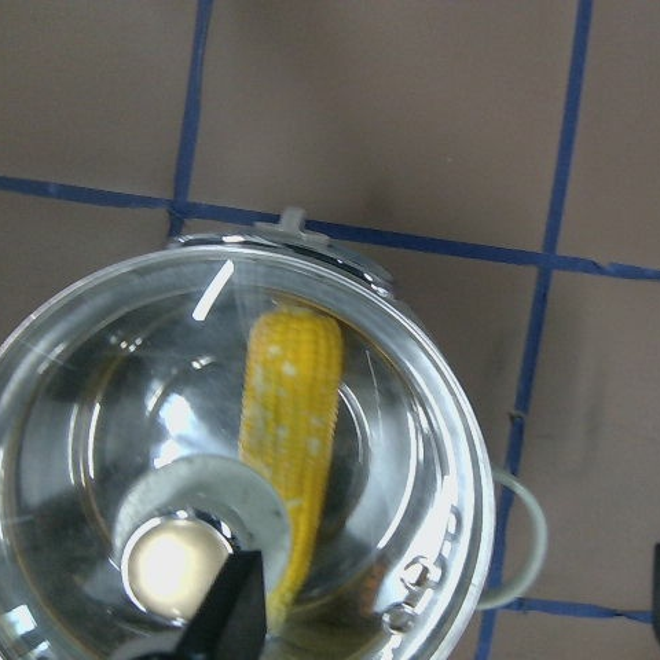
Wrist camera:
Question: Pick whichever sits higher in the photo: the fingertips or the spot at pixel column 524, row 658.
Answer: The fingertips are higher in the photo.

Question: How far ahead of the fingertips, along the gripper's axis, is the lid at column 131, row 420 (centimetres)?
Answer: About 21.1 cm.

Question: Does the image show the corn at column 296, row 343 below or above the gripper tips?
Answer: In the image, the corn at column 296, row 343 is above the gripper tips.

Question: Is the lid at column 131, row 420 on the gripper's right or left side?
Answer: Hmm, left.

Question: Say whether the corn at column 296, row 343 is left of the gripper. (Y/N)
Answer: Y

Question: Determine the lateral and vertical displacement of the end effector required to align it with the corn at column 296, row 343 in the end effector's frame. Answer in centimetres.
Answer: Move the gripper 6.9 cm to the left and 3.3 cm up.

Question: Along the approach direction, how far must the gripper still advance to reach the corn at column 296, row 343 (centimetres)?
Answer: 16.9 cm.

